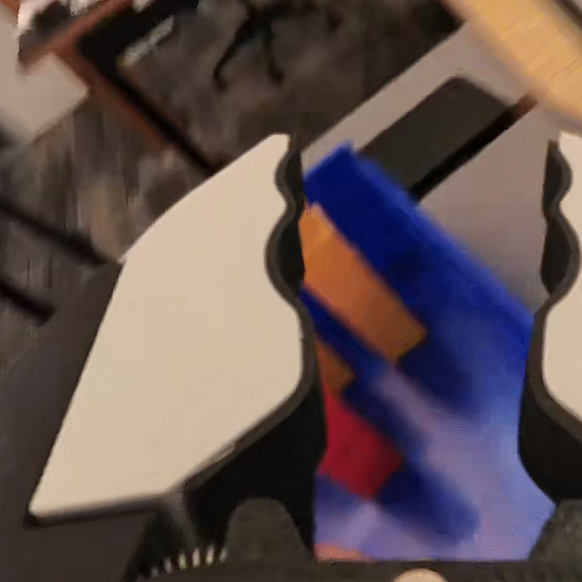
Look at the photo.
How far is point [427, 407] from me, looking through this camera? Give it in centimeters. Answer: Roughly 36.6 centimeters.
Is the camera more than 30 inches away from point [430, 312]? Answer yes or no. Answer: No
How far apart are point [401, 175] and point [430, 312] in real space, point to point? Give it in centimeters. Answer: I'd say 15.2 centimeters.
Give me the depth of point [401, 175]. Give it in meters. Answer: About 0.505 meters.
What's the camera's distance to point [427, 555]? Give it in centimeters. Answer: Depth: 32.3 centimeters.
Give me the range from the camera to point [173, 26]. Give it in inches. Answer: It's 155.1 inches away.
